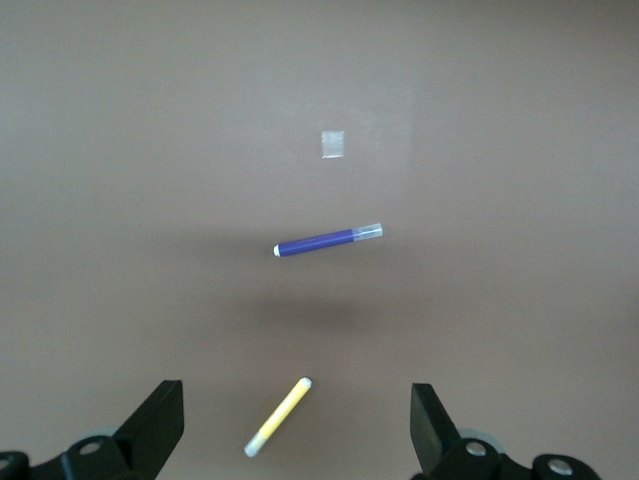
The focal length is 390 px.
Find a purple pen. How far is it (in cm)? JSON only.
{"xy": [349, 235], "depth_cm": 47.2}
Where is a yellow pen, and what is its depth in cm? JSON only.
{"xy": [303, 385], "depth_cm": 49.5}
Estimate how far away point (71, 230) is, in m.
0.470
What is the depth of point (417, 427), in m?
0.141
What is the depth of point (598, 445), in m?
0.525
